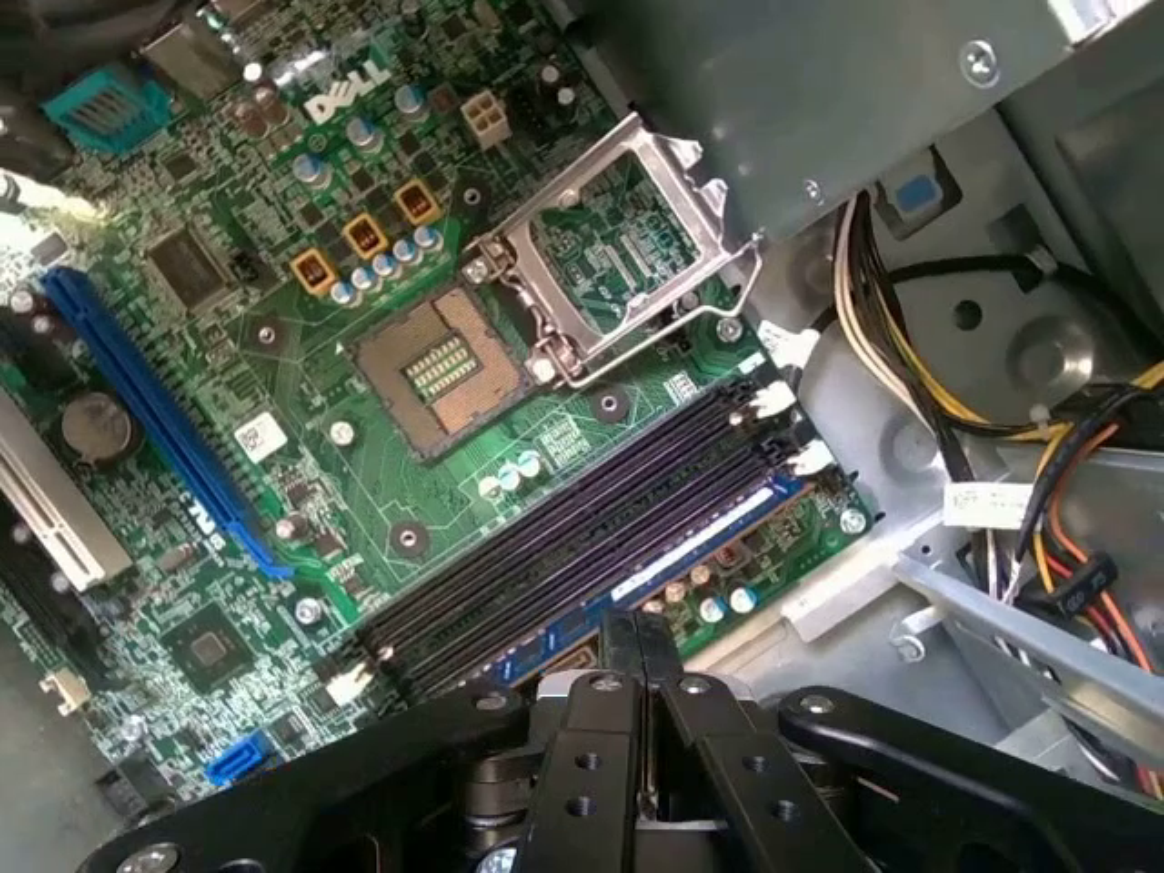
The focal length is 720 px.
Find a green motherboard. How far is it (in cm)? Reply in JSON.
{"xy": [231, 217], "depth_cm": 21.5}
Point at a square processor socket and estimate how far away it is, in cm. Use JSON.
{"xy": [439, 364], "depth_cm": 21.9}
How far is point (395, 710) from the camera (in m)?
0.213
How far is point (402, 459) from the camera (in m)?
0.222
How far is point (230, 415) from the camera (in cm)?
21.9
